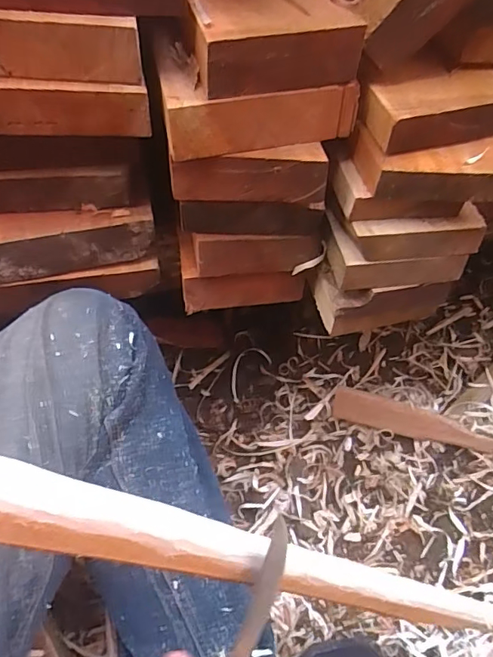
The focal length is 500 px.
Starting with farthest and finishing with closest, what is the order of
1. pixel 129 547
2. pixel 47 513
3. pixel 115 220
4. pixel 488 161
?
pixel 115 220
pixel 488 161
pixel 129 547
pixel 47 513

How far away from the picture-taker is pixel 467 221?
437 mm

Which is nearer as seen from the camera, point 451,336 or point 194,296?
point 194,296

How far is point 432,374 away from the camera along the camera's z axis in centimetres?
74.5

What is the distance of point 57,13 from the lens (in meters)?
0.325

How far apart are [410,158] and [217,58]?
16.9cm

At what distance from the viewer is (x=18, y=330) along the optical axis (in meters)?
0.427

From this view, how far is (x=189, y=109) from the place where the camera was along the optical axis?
35.0cm

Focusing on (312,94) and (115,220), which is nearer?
(312,94)

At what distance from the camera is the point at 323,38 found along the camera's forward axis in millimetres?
346

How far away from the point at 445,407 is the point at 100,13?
0.623 m

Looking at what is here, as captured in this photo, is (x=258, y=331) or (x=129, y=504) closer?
(x=129, y=504)

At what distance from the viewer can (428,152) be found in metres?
0.397

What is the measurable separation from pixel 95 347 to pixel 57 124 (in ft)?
0.582

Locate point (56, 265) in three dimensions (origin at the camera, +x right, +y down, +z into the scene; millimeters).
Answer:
(-174, -58, 465)

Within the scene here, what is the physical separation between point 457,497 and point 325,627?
0.739ft

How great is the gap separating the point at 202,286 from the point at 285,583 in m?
0.284

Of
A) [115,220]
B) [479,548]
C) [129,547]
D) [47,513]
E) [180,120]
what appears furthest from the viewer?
[479,548]

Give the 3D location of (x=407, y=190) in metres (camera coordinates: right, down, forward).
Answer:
(0.130, -0.111, 0.397)

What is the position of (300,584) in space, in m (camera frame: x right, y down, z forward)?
(0.030, 0.140, 0.281)

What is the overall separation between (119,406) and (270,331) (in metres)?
0.358

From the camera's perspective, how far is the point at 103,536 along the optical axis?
21.4 cm

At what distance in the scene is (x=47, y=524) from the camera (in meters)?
0.201
